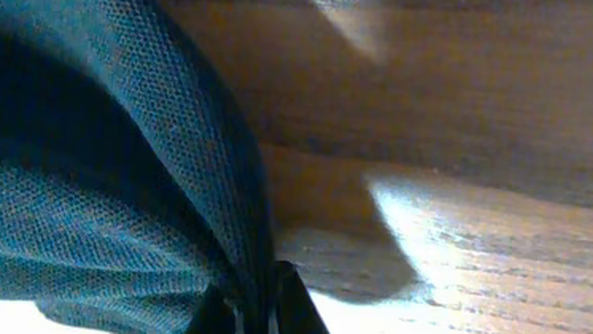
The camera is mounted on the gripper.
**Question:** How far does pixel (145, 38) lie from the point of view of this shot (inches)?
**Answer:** 3.5

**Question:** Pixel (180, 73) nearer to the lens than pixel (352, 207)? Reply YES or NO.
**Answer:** YES

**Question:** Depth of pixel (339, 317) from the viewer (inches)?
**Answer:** 4.9

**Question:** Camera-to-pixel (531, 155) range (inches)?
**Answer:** 3.9

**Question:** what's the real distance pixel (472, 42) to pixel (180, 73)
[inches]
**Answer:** 2.1

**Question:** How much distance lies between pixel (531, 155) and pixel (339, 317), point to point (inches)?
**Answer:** 2.2

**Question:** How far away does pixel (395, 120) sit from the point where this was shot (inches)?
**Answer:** 4.0

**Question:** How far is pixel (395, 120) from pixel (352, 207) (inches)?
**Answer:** 0.8

